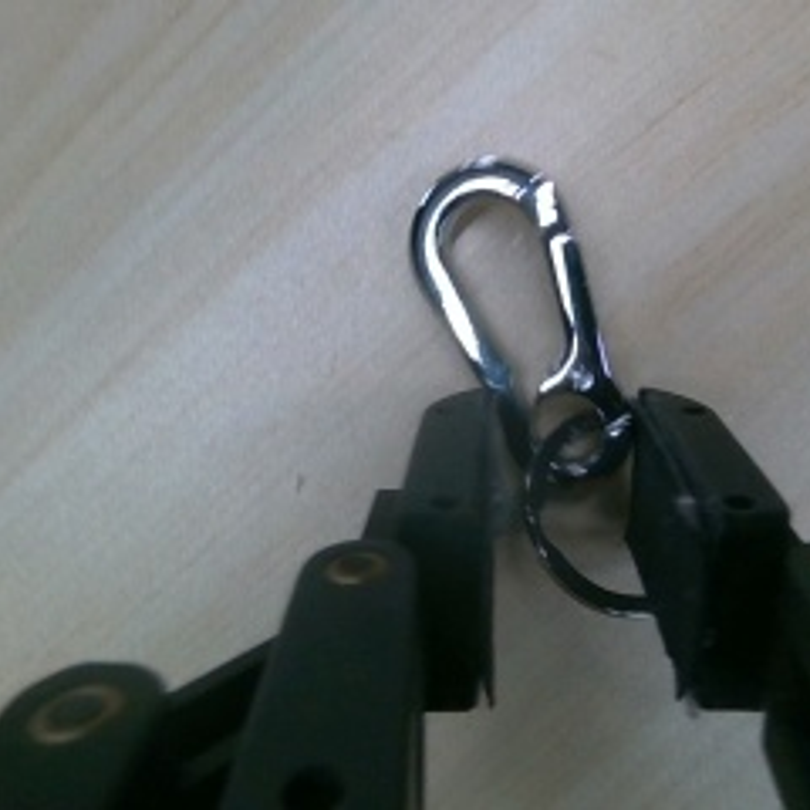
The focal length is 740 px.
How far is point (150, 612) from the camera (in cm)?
11.0
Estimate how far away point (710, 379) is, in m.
0.11
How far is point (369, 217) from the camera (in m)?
0.11
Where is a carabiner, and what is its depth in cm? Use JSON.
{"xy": [491, 177], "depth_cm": 10.8}
